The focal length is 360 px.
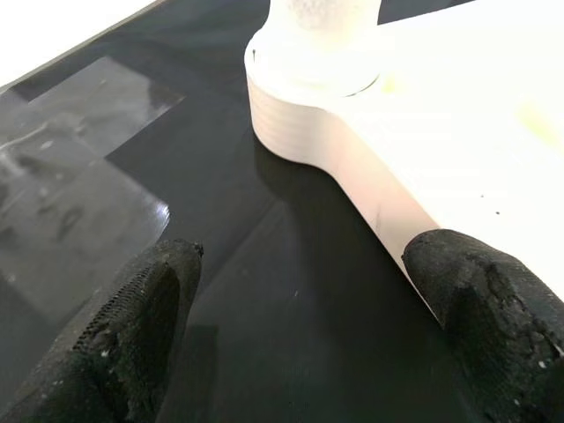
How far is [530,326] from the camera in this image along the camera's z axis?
0.197ft

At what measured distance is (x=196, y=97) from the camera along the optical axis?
210 mm

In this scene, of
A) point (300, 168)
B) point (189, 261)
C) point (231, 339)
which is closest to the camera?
point (189, 261)

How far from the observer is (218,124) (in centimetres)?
20.0

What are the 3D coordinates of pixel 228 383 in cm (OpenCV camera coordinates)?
(-1.9, 6.2, 12.6)

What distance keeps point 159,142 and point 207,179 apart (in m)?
0.04

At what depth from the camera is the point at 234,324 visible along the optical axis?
0.14 metres

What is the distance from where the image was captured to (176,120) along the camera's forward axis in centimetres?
20.0

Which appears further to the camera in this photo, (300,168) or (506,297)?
(300,168)

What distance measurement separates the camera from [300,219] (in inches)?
6.63

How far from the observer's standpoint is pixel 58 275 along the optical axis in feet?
0.48

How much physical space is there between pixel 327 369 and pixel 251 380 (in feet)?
0.09

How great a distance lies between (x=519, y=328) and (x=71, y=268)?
154mm

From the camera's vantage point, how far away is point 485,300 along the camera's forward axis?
6.8cm

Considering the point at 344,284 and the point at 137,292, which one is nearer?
the point at 137,292

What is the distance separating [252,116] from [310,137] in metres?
0.04

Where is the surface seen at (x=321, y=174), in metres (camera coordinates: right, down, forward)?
(0.020, -0.017, 0.184)

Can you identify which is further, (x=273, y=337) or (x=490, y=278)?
(x=273, y=337)

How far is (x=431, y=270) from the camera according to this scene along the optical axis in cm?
8.8

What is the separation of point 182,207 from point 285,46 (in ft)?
0.28

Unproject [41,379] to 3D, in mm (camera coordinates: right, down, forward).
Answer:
(-37, 26, 55)

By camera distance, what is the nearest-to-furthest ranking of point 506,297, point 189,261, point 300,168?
point 506,297, point 189,261, point 300,168
